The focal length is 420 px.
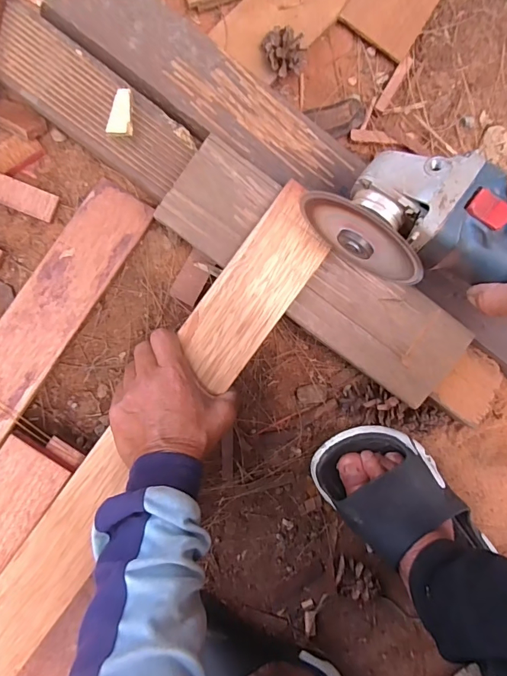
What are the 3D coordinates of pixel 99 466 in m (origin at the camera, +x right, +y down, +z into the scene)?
(-0.136, 0.113, 0.367)

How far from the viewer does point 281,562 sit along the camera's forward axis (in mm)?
456

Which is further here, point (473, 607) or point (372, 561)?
point (372, 561)

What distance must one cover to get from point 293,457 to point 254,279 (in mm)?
201

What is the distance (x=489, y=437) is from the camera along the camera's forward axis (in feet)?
1.505

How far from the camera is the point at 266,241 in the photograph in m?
0.365

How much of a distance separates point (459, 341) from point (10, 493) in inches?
17.32

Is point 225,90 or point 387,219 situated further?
point 225,90

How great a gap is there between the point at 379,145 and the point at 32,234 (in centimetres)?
36.7

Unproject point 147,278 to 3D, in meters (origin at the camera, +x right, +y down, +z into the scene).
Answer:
(-0.111, -0.062, 0.433)

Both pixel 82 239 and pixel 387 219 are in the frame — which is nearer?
pixel 387 219

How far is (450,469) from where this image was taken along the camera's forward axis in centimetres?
45.6

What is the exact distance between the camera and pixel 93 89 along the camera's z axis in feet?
1.253

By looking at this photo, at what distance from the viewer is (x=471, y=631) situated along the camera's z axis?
0.300 m

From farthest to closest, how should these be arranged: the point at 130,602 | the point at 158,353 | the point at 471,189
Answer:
the point at 158,353
the point at 471,189
the point at 130,602

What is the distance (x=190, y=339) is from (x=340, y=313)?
14.0 centimetres

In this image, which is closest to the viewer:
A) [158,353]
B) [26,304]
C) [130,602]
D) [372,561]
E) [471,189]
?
[130,602]

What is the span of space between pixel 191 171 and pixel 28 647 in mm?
452

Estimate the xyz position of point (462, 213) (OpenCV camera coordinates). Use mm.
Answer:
(138, -82, 274)

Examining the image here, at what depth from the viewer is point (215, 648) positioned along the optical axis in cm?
43.8

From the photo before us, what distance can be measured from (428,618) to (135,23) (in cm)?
59.0

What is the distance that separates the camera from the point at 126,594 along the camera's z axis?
25.1 centimetres

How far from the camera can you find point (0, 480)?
37.8 centimetres
